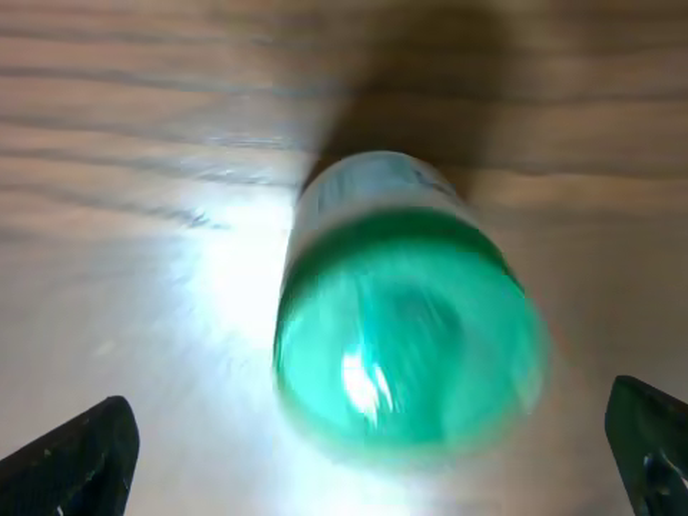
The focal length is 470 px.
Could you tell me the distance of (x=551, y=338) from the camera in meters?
0.22

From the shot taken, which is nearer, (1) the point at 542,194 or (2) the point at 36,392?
(1) the point at 542,194

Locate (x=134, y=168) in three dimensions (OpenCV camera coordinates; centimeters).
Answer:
(-7.8, -3.4, 17.6)

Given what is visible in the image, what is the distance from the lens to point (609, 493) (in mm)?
271

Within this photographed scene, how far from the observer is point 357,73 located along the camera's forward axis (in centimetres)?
16.2

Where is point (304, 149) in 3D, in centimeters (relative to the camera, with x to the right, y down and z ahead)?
(-1.4, -4.0, 17.4)

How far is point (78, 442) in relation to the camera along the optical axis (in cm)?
7.4

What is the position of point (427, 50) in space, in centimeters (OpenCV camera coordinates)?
(2.9, -7.2, 15.9)

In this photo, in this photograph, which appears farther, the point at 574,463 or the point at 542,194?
the point at 574,463

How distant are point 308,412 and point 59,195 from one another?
13.3 cm

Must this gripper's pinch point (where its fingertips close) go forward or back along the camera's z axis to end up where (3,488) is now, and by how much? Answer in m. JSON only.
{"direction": "back", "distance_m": 0.034}

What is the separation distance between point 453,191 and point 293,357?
0.10m

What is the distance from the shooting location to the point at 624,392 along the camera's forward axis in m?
0.09

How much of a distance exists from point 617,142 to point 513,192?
4.3 cm

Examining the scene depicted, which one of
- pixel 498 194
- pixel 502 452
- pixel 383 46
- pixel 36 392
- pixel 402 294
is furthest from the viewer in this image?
pixel 502 452

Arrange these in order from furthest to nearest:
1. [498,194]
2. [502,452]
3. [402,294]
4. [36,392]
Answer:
[502,452] > [36,392] > [498,194] > [402,294]

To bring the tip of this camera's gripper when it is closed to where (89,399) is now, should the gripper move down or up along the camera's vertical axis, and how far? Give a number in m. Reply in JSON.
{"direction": "down", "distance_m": 0.033}

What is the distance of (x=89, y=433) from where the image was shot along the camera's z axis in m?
0.08

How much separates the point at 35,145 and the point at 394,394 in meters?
0.16

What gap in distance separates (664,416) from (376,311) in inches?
2.21

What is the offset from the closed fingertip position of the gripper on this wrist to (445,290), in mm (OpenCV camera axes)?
(19, -27, 8)

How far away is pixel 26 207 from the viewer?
0.597 ft

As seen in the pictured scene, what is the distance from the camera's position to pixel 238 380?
0.22 meters

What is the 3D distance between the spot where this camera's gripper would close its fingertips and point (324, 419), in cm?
2.6

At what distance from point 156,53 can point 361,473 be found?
0.23m

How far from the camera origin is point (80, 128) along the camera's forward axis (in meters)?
0.17

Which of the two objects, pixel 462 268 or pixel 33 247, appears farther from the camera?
pixel 33 247
